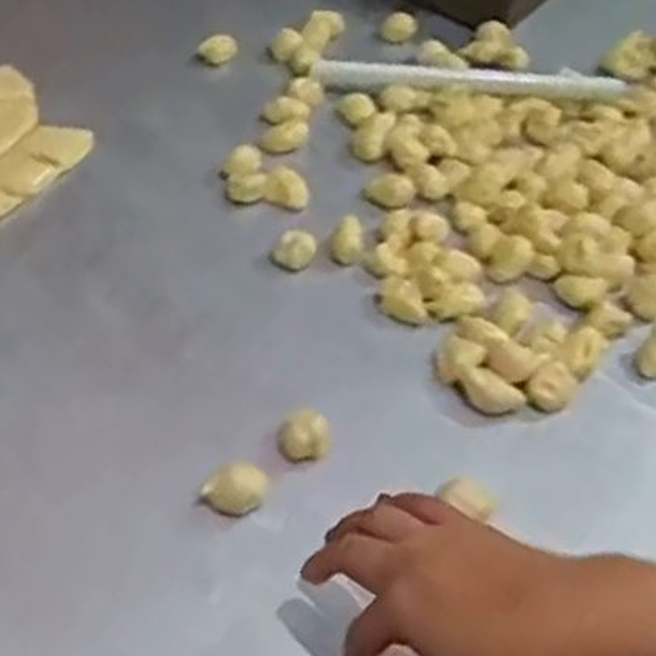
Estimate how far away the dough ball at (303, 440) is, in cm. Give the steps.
Edges: (302, 409), (302, 463)
Physical size ≈ 3.4 cm
Size in the image = 463 - 409 = 54 px
Focal length ≈ 990 px
Distance = focal length * physical size / size in the image = 990 * 3.4 / 54 = 62.3 cm
